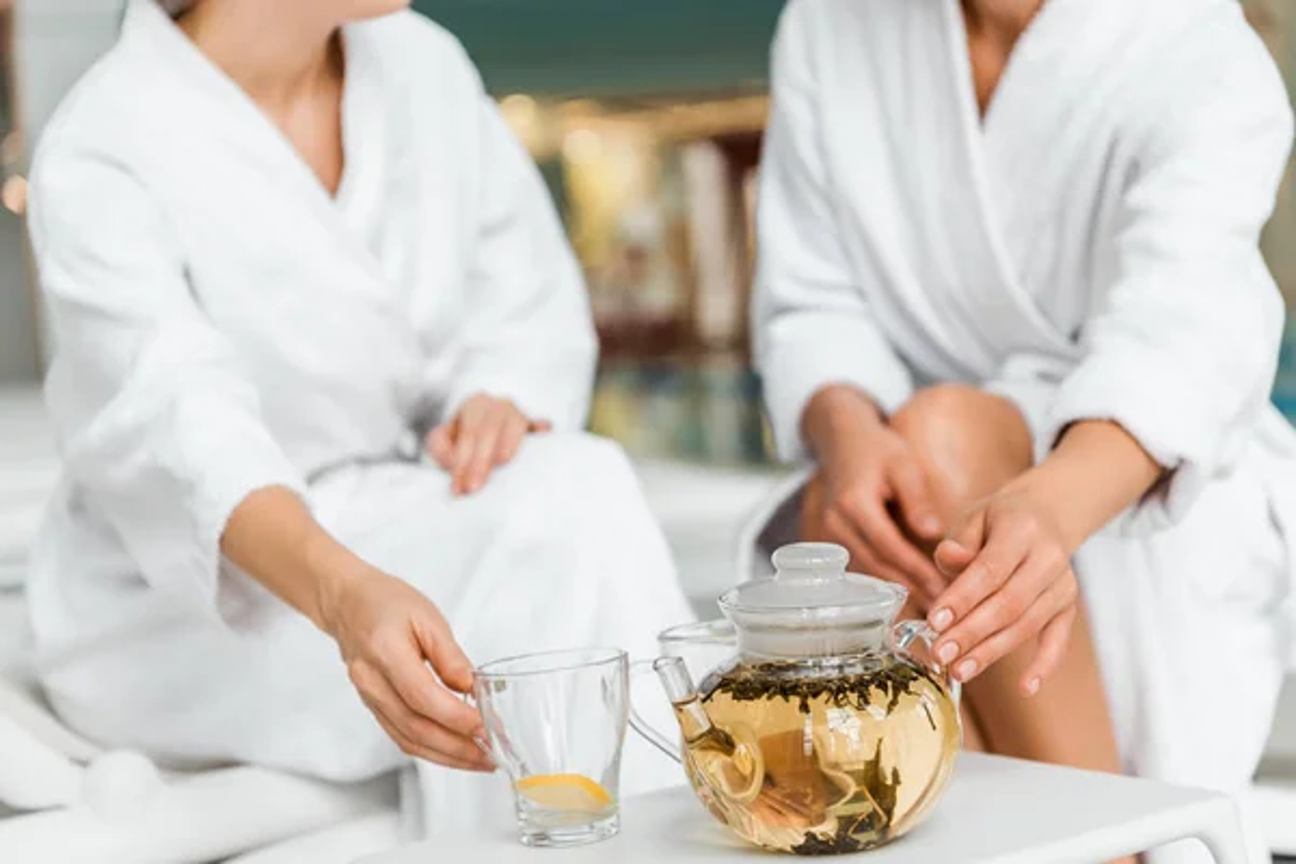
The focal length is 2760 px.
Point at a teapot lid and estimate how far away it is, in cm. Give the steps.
Location: (813, 605)
Edge pixels: (724, 610), (903, 601)
Size in pixels = √((903 − 724)² + (610 − 601)²) = 179 px
Physical size ≈ 9.2 cm
Depth = focal length × physical size / size in pixels = 2760 × 9.2 / 179 = 141.9 cm
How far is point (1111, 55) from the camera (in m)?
2.076
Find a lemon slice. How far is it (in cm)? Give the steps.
Location: (564, 791)
Edge pixels: (517, 785), (610, 800)
Size in pixels = √((610 − 517)² + (800 − 785)²) = 94 px
Physical size ≈ 5.1 cm
Depth = focal length × physical size / size in pixels = 2760 × 5.1 / 94 = 149.7 cm
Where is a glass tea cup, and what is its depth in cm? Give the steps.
Location: (558, 739)
Edge pixels: (547, 653), (573, 845)
Size in pixels = √((573 − 547)² + (845 − 653)²) = 194 px
Physical size ≈ 10.4 cm
Depth = focal length × physical size / size in pixels = 2760 × 10.4 / 194 = 148.0 cm
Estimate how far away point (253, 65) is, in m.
2.119
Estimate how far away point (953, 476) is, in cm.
190.3
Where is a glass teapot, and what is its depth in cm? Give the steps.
Location: (813, 711)
Edge pixels: (748, 582), (882, 841)
Size in pixels = √((882 − 748)² + (841 − 582)²) = 292 px
Physical size ≈ 14.8 cm
Depth = focal length × physical size / size in pixels = 2760 × 14.8 / 292 = 139.9 cm
